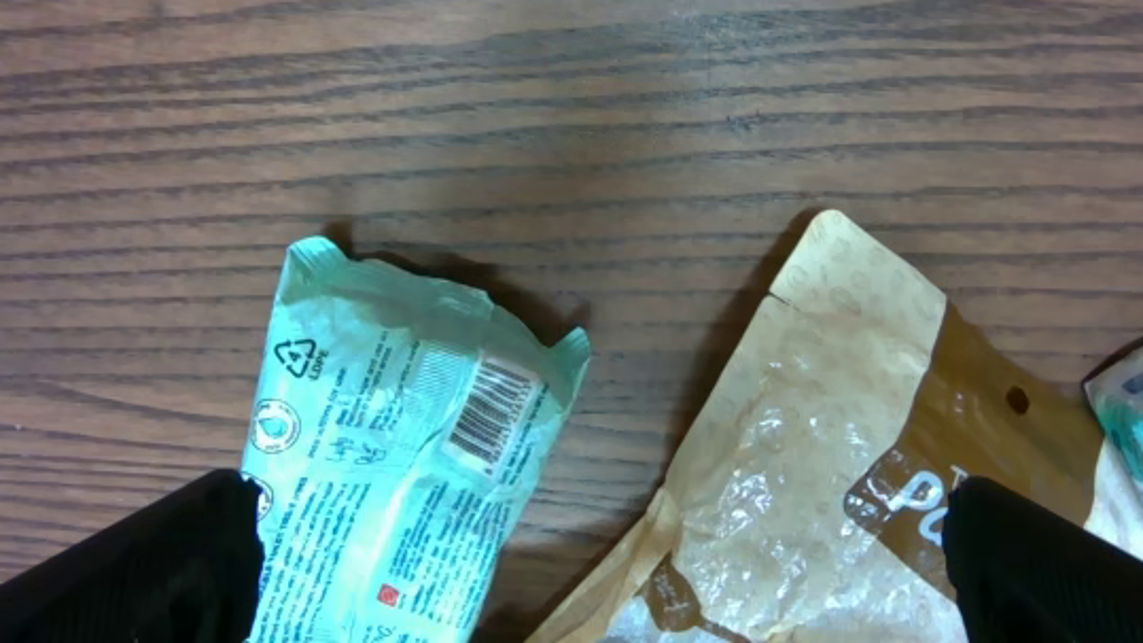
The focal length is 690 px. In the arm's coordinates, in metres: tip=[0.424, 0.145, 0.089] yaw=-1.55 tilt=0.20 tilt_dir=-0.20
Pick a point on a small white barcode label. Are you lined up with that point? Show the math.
Small white barcode label: at (503, 380)
Going straight down, the gripper lands at: (602, 307)
Gap right in the picture ≈ -0.025 m
Gap up in the picture ≈ -0.011 m
Picture right, in the arm's axes = (cos(yaw), sin(yaw)) = (cos(-1.55), sin(-1.55)) = (0.021, -1.000)
Picture up, in the arm's axes = (-sin(yaw), cos(yaw)) = (1.000, 0.021)
Move = gap right × picture right + gap up × picture up = -0.025 × (0.021, -1.000) + (-0.011) × (1.000, 0.021) = (-0.012, 0.025) m
New position = tip + move = (0.424, 0.145) + (-0.012, 0.025) = (0.412, 0.170) m
Distance to move = √((-0.012)² + 0.025²) = 0.028 m
Lined up (within 0.02 m)? 0.028 ≥ 0.02, so no
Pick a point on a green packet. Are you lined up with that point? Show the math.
Green packet: at (414, 391)
Going straight down, the gripper lands at: (602, 307)
Gap right in the picture ≈ -0.046 m
Gap up in the picture ≈ -0.014 m
Picture right, in the arm's axes = (cos(yaw), sin(yaw)) = (cos(-1.55), sin(-1.55)) = (0.021, -1.000)
Picture up, in the arm's axes = (-sin(yaw), cos(yaw)) = (1.000, 0.021)
Move = gap right × picture right + gap up × picture up = -0.046 × (0.021, -1.000) + (-0.014) × (1.000, 0.021) = (-0.015, 0.046) m
New position = tip + move = (0.424, 0.145) + (-0.015, 0.046) = (0.409, 0.191) m
Distance to move = √((-0.015)² + 0.046²) = 0.048 m
Lined up (within 0.02 m)? 0.048 ≥ 0.02, so no
